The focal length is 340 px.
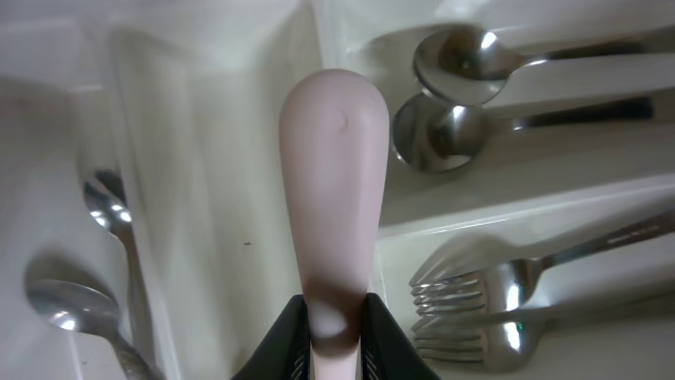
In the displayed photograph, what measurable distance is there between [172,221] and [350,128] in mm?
145

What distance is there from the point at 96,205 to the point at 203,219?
4.7 cm

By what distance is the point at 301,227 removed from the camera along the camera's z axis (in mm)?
76

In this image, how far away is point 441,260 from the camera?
0.18 meters

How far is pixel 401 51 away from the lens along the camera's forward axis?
0.556ft

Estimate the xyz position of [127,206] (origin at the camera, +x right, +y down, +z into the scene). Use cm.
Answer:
(-9.9, 0.7, 15.9)

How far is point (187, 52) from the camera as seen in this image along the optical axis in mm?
157

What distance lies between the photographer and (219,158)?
17.6 cm

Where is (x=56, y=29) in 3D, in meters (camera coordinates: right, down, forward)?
(-0.107, -0.061, 0.128)

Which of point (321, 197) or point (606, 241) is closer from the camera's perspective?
point (321, 197)

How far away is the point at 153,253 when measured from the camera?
0.578 ft

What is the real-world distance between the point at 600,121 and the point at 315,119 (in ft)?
0.64

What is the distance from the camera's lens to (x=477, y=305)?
7.16 inches

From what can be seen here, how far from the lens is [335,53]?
140 mm

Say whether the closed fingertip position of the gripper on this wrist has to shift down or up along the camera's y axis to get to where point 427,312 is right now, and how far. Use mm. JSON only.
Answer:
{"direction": "down", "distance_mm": 32}

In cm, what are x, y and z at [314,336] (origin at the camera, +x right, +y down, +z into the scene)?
(-0.6, 3.9, 9.1)

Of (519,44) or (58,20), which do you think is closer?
(58,20)

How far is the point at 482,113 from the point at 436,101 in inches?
1.15

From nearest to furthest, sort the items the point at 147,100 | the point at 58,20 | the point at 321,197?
the point at 321,197 < the point at 58,20 < the point at 147,100

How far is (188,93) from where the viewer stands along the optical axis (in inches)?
6.78

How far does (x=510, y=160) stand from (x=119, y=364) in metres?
0.23

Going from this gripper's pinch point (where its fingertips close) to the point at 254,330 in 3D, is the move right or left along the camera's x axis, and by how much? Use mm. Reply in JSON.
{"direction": "left", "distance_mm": 44}

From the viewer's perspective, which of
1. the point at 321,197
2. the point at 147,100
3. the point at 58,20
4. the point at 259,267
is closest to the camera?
the point at 321,197

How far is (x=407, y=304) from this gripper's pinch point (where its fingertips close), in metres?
0.10

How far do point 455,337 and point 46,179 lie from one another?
22.7 cm

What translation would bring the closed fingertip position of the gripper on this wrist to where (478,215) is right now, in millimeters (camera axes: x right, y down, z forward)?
(60, -23, 50)

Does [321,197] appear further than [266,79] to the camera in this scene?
No
